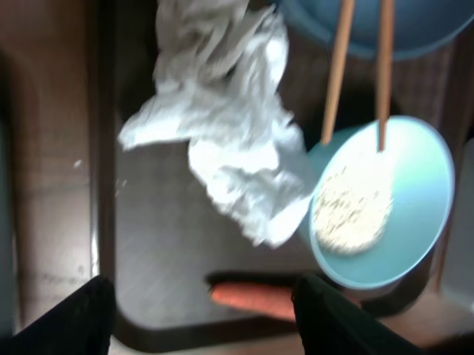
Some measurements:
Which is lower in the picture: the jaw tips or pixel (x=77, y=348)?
Pixel (x=77, y=348)
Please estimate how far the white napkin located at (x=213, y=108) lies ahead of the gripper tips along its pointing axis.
10.5 centimeters
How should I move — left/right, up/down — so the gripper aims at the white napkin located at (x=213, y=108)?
Right: 0.7 centimeters / up: 2.9 centimeters
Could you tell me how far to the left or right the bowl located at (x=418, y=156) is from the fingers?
Right: 15.8 centimeters
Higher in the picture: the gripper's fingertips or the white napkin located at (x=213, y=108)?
The white napkin located at (x=213, y=108)
